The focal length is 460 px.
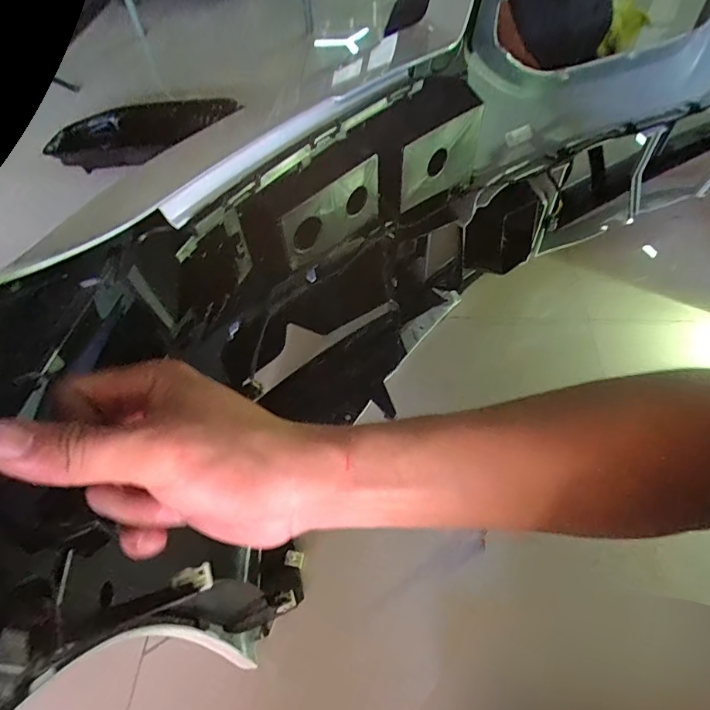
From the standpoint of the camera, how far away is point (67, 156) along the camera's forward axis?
1094 millimetres

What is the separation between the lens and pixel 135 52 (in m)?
1.56

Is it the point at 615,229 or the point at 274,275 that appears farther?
the point at 615,229

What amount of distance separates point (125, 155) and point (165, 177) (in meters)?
0.12

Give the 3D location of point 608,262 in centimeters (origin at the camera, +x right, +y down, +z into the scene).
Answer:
(55.5, -20.3, 101.9)

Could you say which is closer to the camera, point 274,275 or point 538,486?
point 538,486

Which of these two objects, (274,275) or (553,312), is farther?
(553,312)

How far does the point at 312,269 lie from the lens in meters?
0.50

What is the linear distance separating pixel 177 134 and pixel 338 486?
1.22 m

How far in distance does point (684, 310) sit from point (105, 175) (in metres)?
1.27

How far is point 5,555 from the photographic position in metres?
0.27

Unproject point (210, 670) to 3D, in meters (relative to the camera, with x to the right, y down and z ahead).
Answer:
(-0.163, 0.356, 0.525)

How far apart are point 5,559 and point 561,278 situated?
0.75 m

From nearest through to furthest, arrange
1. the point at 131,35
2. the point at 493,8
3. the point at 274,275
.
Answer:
1. the point at 274,275
2. the point at 493,8
3. the point at 131,35

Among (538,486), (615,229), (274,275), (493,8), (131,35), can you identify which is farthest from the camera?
(131,35)

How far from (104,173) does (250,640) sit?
110.0 cm

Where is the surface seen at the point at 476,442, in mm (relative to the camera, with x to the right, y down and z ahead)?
(59, 43, 228)

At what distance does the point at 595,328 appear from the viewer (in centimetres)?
79.6

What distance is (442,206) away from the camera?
1.916 ft

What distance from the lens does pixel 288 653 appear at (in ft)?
1.73

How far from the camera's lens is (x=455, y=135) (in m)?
0.54

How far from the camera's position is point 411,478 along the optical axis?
220 mm

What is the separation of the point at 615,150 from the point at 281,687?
101.8 centimetres
